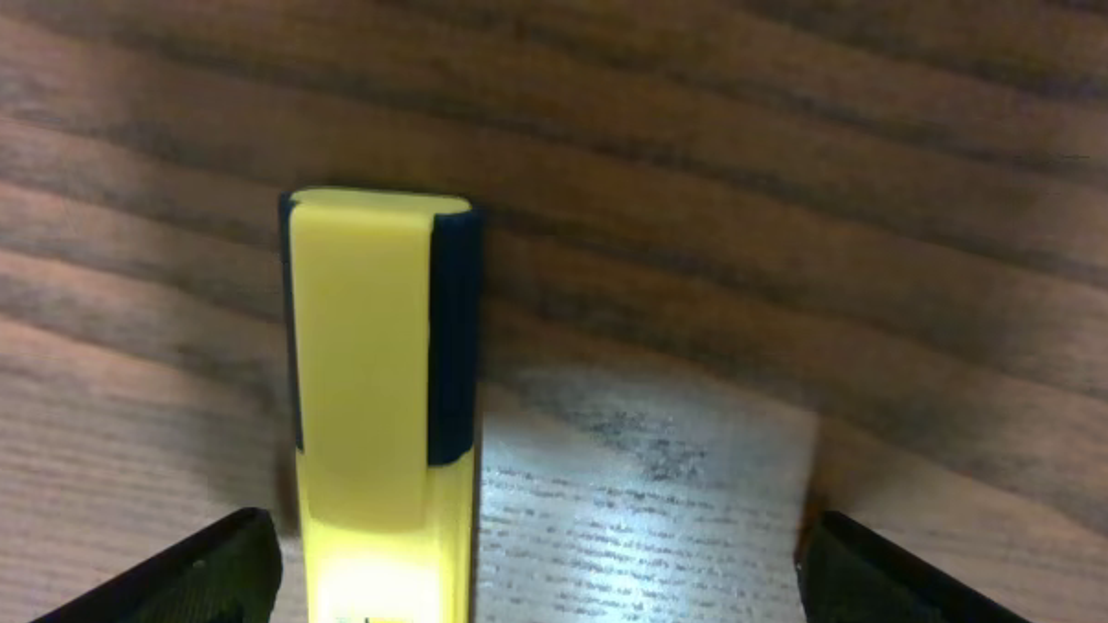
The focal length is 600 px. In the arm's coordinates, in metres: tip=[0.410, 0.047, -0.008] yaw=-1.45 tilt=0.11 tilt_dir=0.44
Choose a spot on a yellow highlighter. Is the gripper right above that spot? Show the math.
Yellow highlighter: at (381, 249)
Where the gripper would land: (530, 523)
Error right in the picture ≈ -0.017 m
Error up in the picture ≈ 0.050 m
Picture right, in the arm's axes = (cos(yaw), sin(yaw)) = (cos(-1.45), sin(-1.45)) = (0.121, -0.993)
Picture up, in the arm's axes = (-sin(yaw), cos(yaw)) = (0.993, 0.121)
Move = error right × picture right + error up × picture up = -0.017 × (0.121, -0.993) + 0.050 × (0.993, 0.121) = (0.048, 0.023) m
New position = tip + move = (0.410, 0.047) + (0.048, 0.023) = (0.458, 0.070) m
Length of the move = √(0.048² + 0.023²) = 0.053 m
Lined up (within 0.02 m)? 0.053 ≥ 0.02, so no
